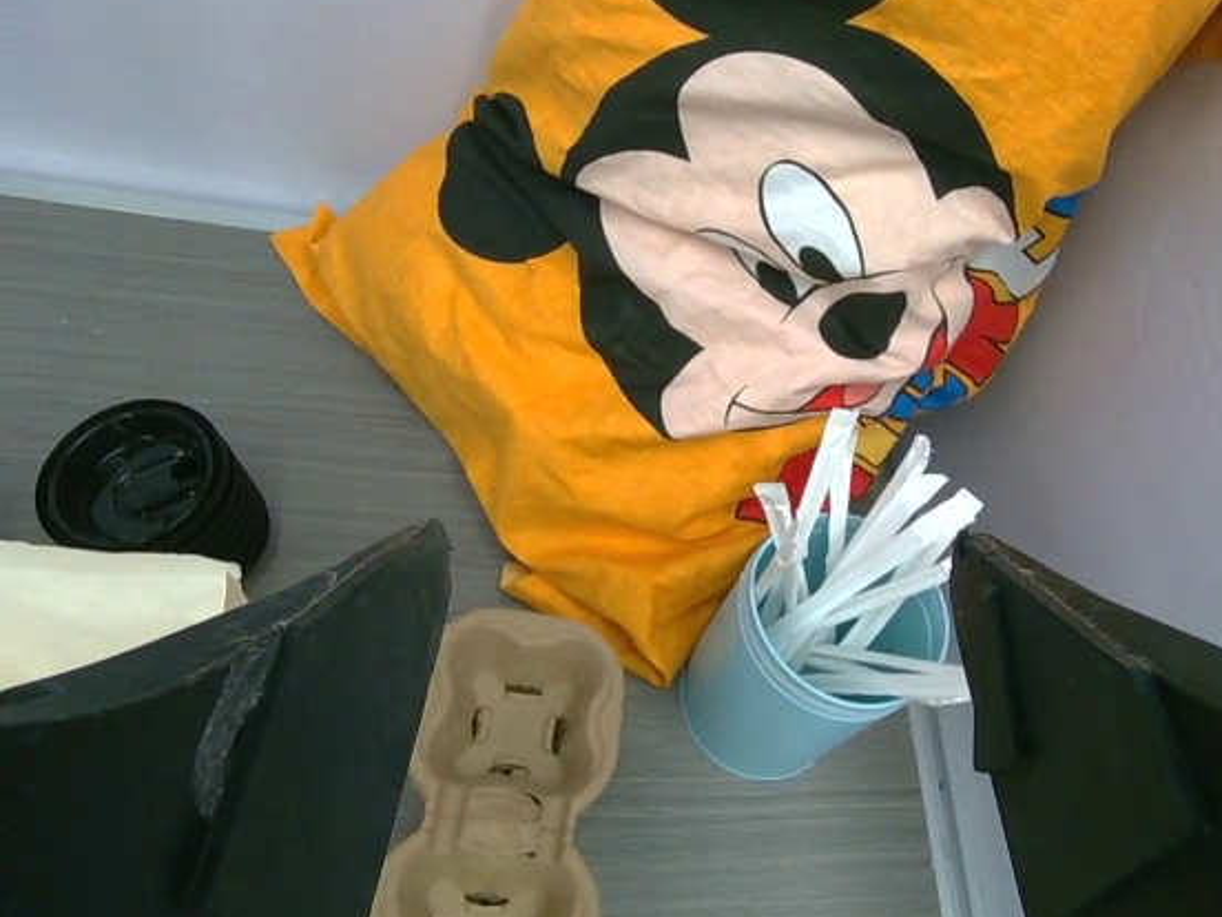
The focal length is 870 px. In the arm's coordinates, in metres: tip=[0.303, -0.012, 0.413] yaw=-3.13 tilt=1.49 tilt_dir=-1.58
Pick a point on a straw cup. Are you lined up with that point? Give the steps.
Straw cup: pixel (811, 678)
Going straight down, the gripper lands at: (542, 874)
Gap right in the picture ≈ 0.120 m
Gap up in the picture ≈ 0.085 m
Picture right, in the arm's axes = (cos(yaw), sin(yaw)) = (cos(-3.13), sin(-3.13)) = (-1.000, -0.012)
Picture up, in the arm's axes = (-sin(yaw), cos(yaw)) = (0.012, -1.000)
Move = gap right × picture right + gap up × picture up = 0.120 × (-1.000, -0.012) + 0.085 × (0.012, -1.000) = (-0.119, -0.086) m
Target = tip + move = (0.303, -0.012) + (-0.119, -0.086) = (0.184, -0.098) m
Distance to move = √((-0.119)² + (-0.086)²) = 0.147 m
Lined up (within 0.02 m)? 0.147 ≥ 0.02, so no
